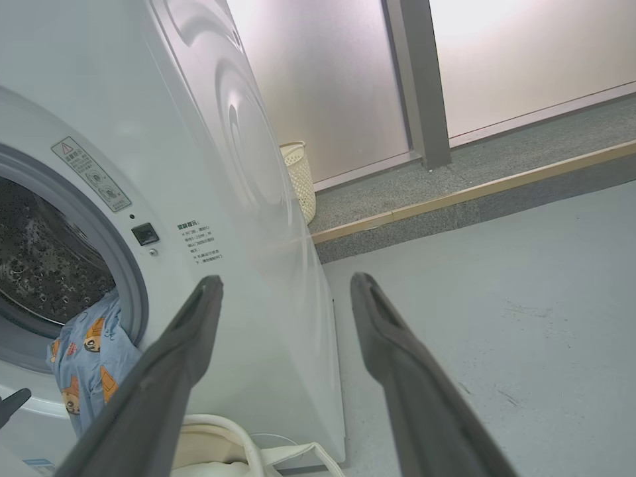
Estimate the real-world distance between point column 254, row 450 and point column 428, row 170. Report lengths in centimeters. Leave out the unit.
100.9
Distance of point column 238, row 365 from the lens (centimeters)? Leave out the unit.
39.6
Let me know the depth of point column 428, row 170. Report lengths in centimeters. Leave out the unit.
114.4
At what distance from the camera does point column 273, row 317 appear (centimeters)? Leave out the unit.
36.6
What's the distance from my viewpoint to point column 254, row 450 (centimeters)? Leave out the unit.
37.5
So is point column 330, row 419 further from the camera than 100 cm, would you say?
Nope
